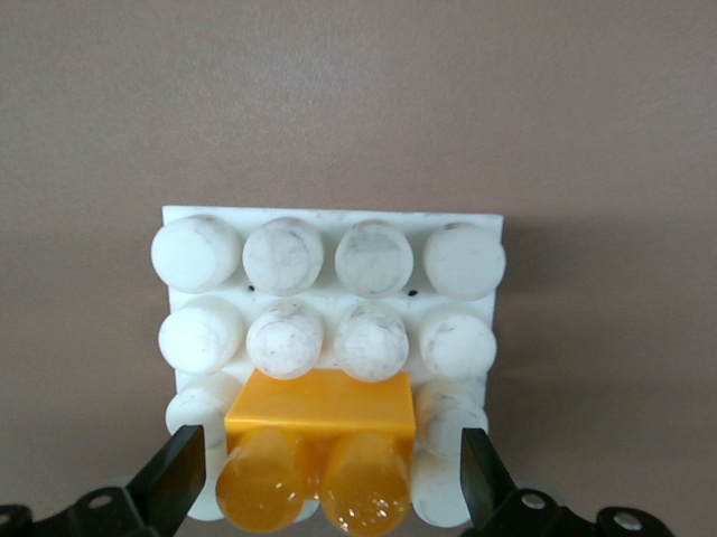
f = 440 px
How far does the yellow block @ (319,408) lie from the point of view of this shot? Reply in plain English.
Maybe 15.0 cm.
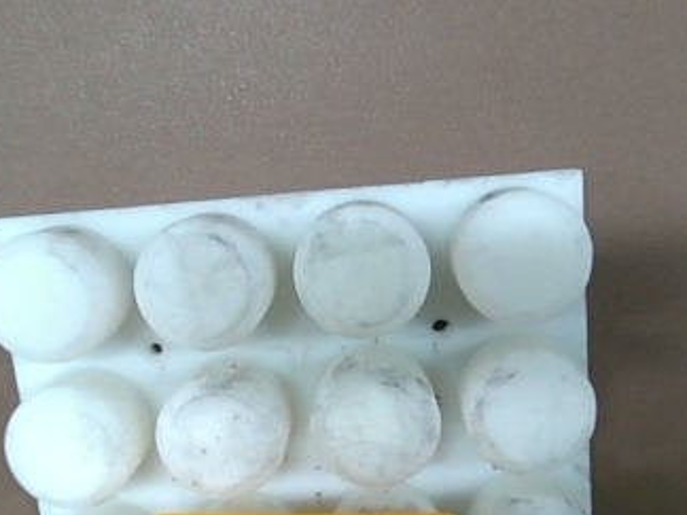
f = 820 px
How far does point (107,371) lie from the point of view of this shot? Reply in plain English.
Maybe 18.1 cm.
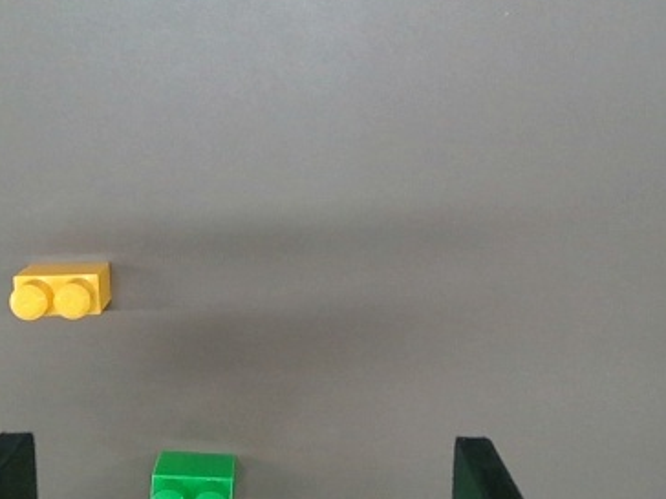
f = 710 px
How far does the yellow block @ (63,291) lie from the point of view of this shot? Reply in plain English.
Maybe 50.0 cm.
